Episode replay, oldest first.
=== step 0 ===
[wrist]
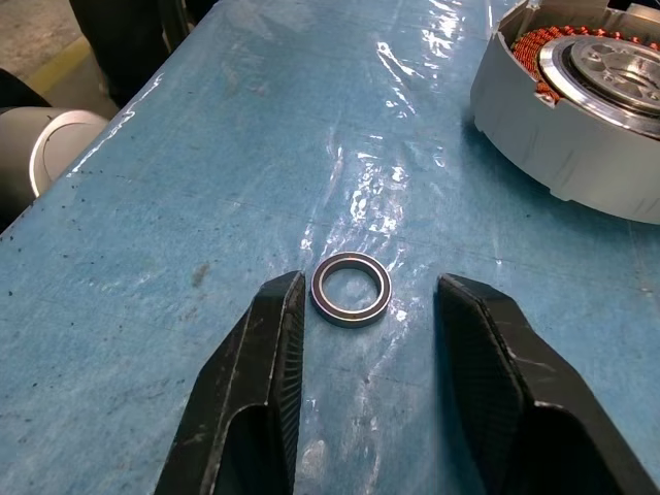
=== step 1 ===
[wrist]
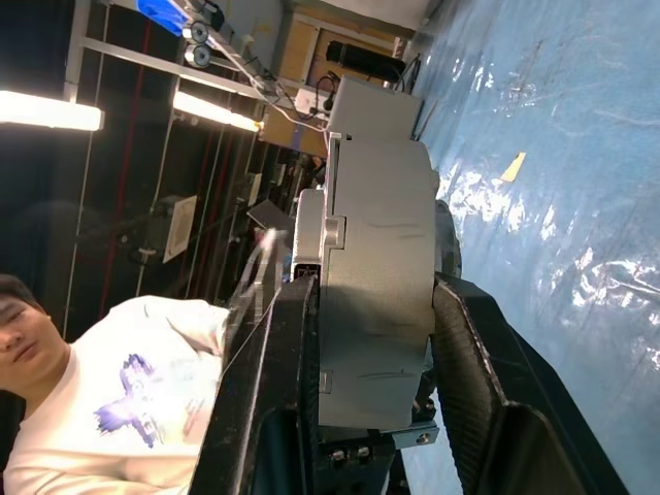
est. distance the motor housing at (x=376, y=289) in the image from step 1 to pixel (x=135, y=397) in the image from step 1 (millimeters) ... 858
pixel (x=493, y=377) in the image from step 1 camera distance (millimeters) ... 63
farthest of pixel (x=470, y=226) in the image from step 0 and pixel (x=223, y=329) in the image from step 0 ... pixel (x=470, y=226) in the image from step 0
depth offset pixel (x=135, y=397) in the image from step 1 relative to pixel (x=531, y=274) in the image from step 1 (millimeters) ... 542
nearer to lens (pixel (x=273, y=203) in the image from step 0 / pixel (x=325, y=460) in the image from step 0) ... pixel (x=325, y=460) in the image from step 0
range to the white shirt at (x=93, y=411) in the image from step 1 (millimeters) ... 775
